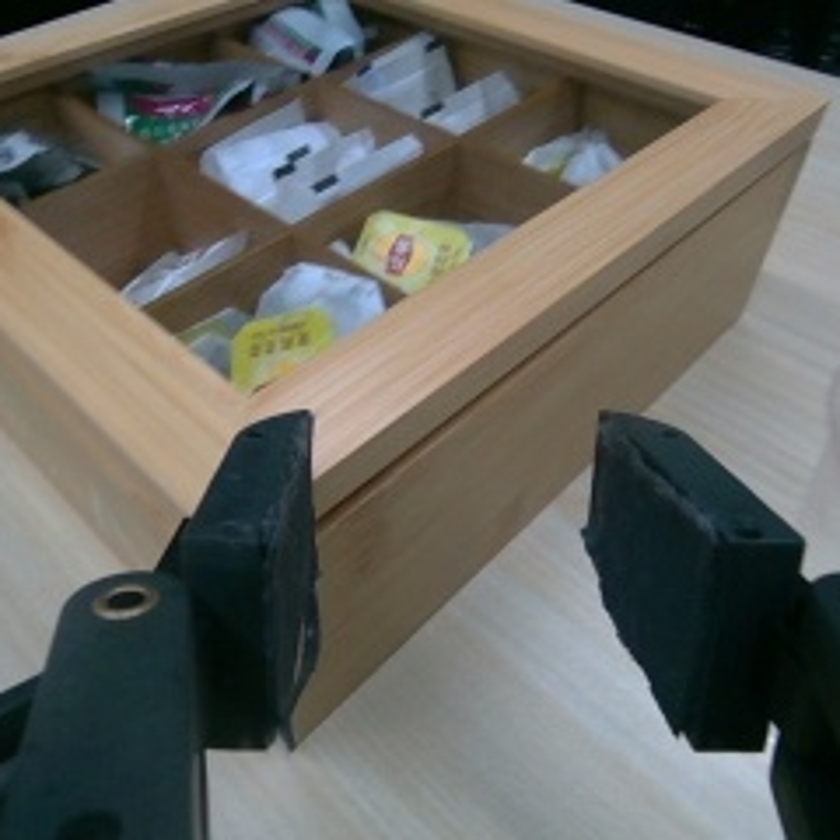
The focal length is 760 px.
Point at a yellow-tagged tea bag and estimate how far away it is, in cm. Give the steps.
Location: (278, 341)
Opposite edges: (233, 367), (325, 316)
Size in pixels = sqrt((325 - 233)^2 + (367 - 316)^2) = 105 px
True size ≈ 2.6 cm
Distance from the camera = focal length * true size / size in pixels = 760 * 2.6 / 105 = 18.8 cm
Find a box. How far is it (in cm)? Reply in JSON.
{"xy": [456, 393], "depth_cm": 15.1}
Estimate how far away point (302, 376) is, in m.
0.15
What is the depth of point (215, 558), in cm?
6.8
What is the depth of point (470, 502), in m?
0.19
